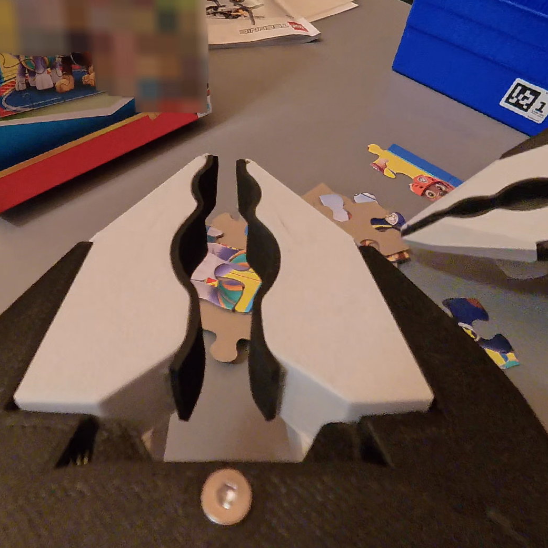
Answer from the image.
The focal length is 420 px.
Measured from the camera, the farther of the spot at pixel <409, 7> and the spot at pixel <470, 245> is the spot at pixel <409, 7>.
The real-world distance between the spot at pixel <110, 236> and the spot at pixel <467, 233> is approximately 7.5 in.
The camera's distance to the spot at pixel <393, 67> is greater than its distance to the spot at pixel <467, 233> by 8.8 in.
The distance of the spot at pixel <429, 437> from the spot at pixel <211, 305> is about 7.0 in.
The estimated depth of the spot at pixel <429, 437> from the camera is 2.6 in.
The spot at pixel <110, 236> sits 3.7 in from the camera.
